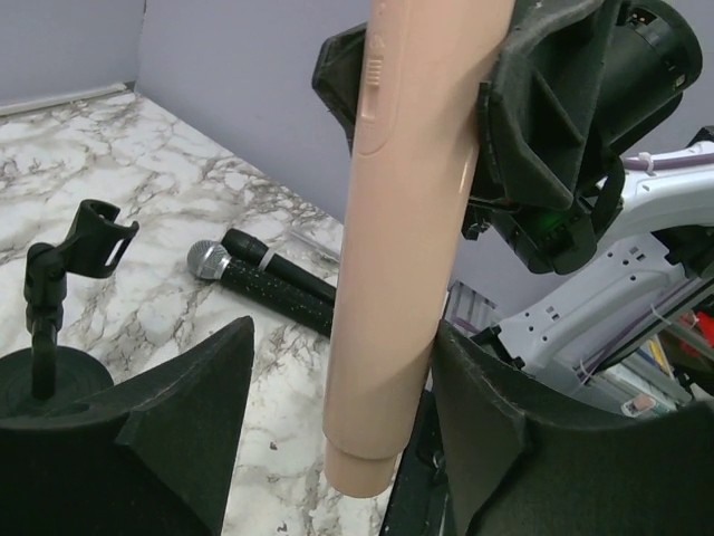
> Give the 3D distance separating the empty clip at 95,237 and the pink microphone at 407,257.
That's roughly 10.4 inches.
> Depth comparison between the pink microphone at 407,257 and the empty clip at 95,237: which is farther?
I'd go with the empty clip.
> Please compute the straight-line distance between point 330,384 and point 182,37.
They're about 33.6 inches apart.
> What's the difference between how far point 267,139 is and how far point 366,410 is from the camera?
27.3 inches, approximately.
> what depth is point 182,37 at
Close to 30.8 inches.
